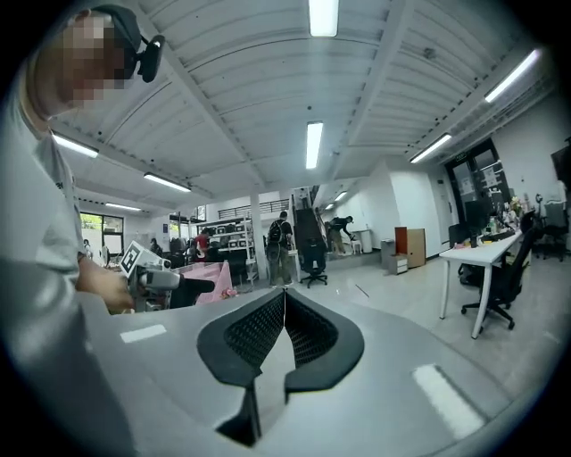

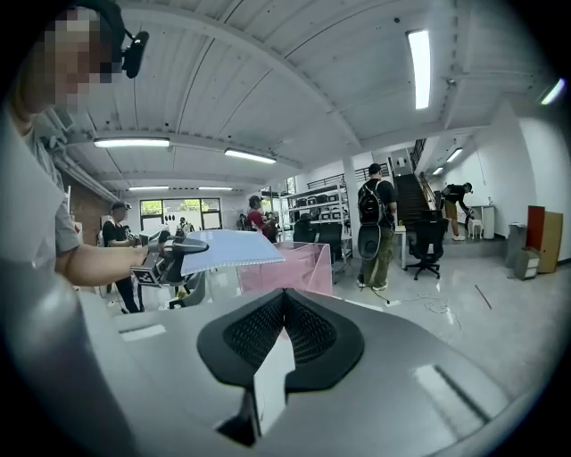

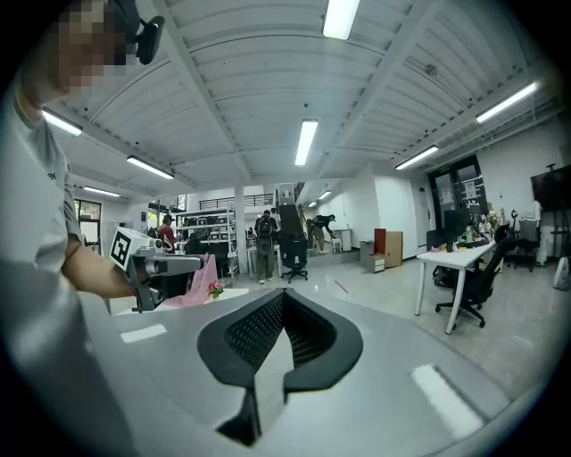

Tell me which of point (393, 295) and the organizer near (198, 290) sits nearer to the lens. The organizer near (198, 290)
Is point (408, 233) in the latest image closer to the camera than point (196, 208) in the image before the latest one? Yes
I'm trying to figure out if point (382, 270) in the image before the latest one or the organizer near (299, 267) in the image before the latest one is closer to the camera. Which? The organizer near (299, 267) in the image before the latest one
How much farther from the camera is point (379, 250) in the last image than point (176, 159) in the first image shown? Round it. 3 ft
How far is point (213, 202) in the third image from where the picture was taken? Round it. Around 17 ft
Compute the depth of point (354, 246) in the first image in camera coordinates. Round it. Around 13 ft
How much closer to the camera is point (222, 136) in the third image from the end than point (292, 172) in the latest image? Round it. 7 ft
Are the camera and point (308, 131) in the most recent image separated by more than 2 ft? Yes
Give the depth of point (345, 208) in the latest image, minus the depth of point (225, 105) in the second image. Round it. 10 ft
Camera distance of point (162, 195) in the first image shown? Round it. Around 11 ft
